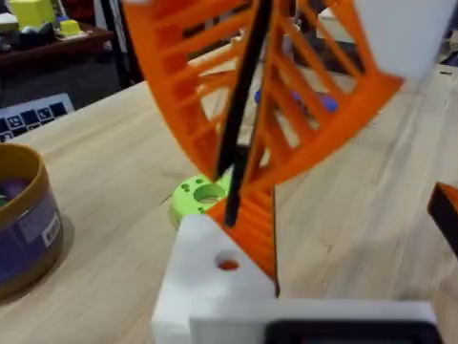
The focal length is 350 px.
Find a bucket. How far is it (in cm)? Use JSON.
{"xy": [8, 229], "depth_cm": 28.9}
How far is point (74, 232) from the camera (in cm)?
39.5
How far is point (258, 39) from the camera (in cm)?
11.8
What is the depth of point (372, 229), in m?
0.403
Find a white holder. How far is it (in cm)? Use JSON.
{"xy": [211, 286], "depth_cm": 9.9}
